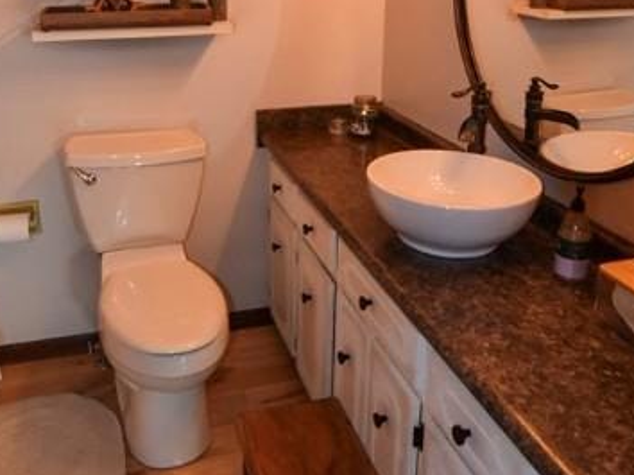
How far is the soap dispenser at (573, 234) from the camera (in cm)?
147.6
